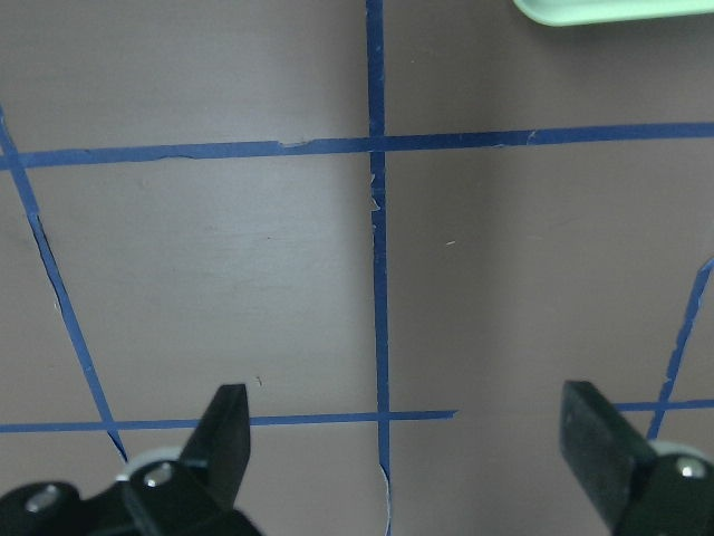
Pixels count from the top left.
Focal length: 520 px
Please determine whether point 22,240 is closer to the camera than point 187,509. Answer yes or no.
Answer: No
Is point 482,123 in front of point 171,319, as seen from the camera? Answer yes or no.
Answer: Yes
What's the distance to point 241,140 from the camera position in cm? A rough figure will do. Spell it out.
Answer: Thirty-three centimetres
